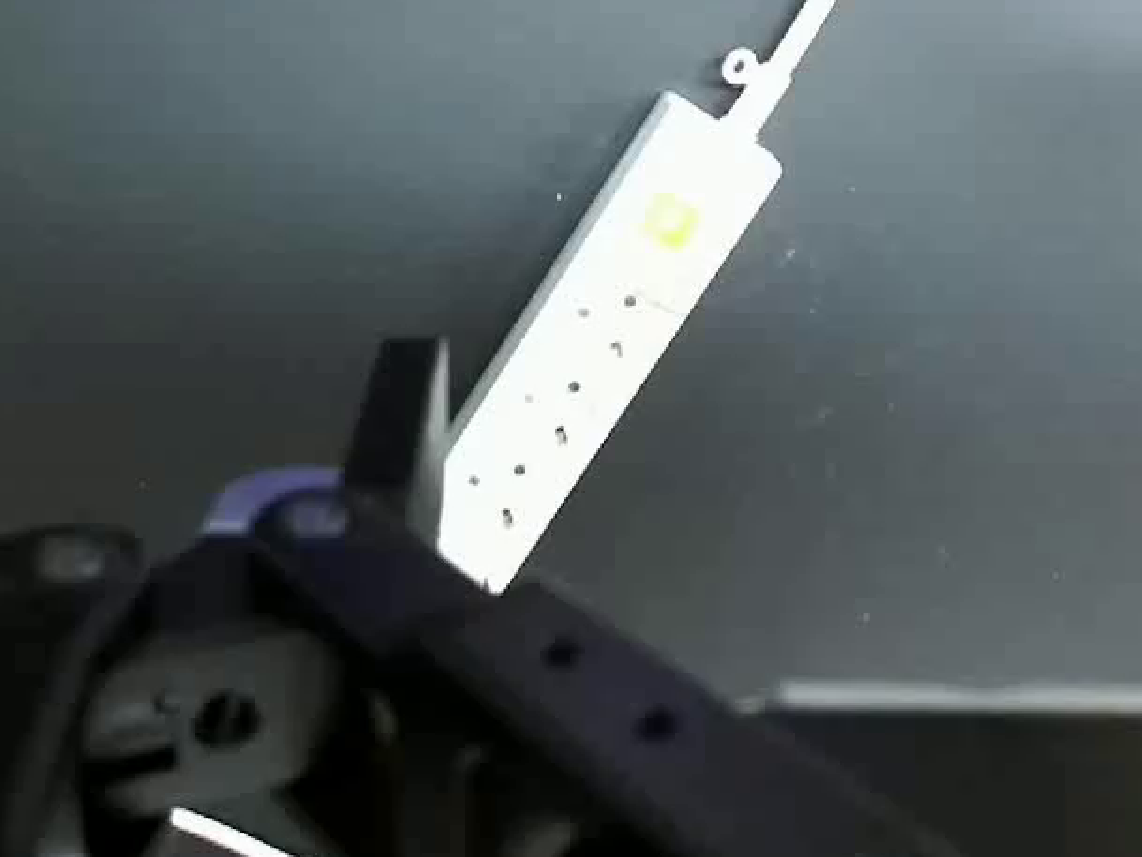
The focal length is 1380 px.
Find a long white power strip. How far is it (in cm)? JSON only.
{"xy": [683, 194], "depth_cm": 53.0}
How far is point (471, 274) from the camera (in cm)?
55.9
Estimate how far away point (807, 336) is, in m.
0.57
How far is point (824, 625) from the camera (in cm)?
60.9
